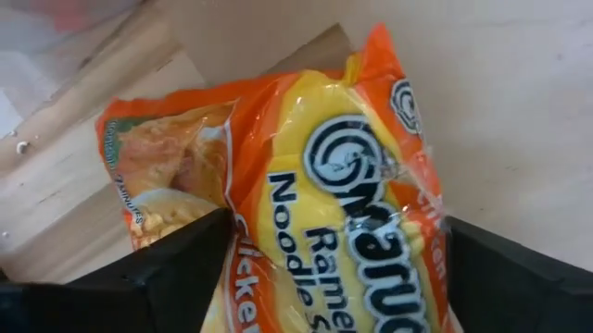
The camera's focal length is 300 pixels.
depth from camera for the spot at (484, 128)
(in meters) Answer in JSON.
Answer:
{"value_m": 0.097}
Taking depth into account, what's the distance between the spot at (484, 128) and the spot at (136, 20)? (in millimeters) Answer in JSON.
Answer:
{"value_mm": 127}
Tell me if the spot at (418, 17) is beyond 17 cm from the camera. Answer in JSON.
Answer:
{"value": false}
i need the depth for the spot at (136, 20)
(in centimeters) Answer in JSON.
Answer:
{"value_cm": 10.8}
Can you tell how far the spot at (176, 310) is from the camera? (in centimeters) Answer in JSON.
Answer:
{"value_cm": 7.0}
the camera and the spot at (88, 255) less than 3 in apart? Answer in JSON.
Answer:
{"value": false}
